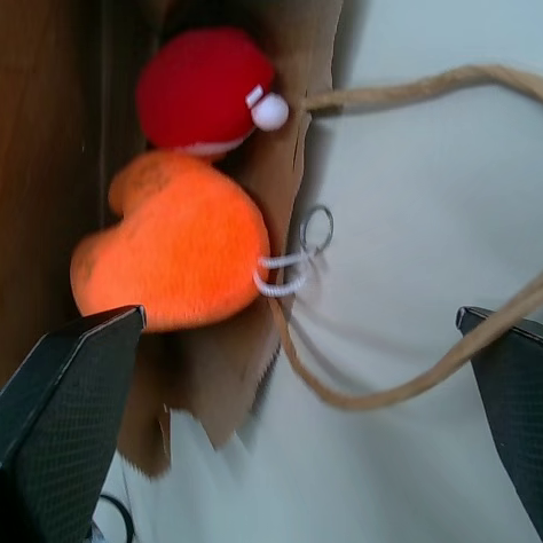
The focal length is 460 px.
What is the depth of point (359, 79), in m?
0.132
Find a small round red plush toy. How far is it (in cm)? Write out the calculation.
Location: (212, 113)
Opposite edges: (178, 35), (231, 148)
Apparent span = √((231 - 178)² + (148 - 35)²) = 125 px
True span ≈ 4.3 cm
Distance = focal length · true span / apparent span = 460 · 4.3 / 125 = 15.8 cm
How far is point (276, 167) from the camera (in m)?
0.161
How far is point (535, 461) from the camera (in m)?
0.073
